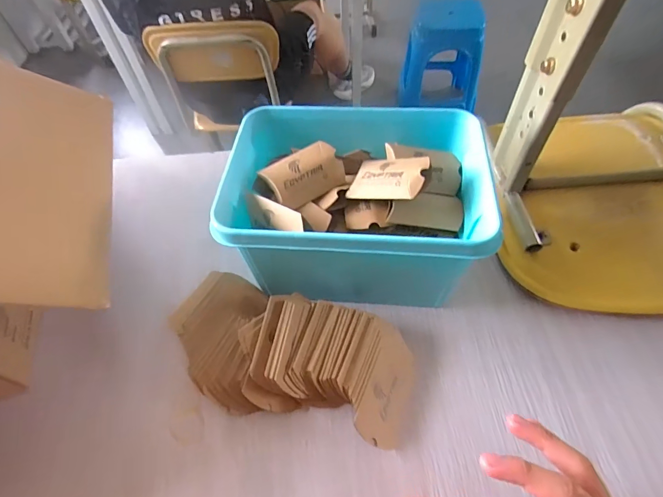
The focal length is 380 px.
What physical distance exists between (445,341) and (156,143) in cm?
193.8

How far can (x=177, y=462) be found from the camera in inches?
15.41

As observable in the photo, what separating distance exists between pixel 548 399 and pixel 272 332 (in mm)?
302

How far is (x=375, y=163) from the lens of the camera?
16.29 inches

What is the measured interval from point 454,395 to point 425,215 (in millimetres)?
199

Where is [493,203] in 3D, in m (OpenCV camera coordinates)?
(0.152, -0.042, 0.356)

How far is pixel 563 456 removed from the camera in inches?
10.12

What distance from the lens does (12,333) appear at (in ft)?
1.41

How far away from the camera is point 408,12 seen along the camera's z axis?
2.21 meters

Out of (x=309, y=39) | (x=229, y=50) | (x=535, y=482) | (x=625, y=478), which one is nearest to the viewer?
(x=535, y=482)

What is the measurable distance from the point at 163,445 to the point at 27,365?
7.63 inches

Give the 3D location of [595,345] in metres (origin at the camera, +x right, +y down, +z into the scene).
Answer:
(0.294, 0.108, 0.422)

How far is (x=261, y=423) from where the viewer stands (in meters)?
0.41

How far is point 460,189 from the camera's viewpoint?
426mm

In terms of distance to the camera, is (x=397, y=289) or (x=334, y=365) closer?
(x=334, y=365)

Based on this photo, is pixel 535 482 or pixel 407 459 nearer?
pixel 535 482

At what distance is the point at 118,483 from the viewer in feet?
1.27

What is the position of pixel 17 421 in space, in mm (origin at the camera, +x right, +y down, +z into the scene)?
(-350, 193, 423)

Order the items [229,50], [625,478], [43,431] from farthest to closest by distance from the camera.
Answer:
[229,50] → [43,431] → [625,478]

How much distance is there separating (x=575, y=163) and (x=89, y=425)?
34.49 inches

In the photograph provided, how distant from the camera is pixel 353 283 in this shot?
45.0 centimetres

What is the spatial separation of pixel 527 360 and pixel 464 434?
0.11 metres
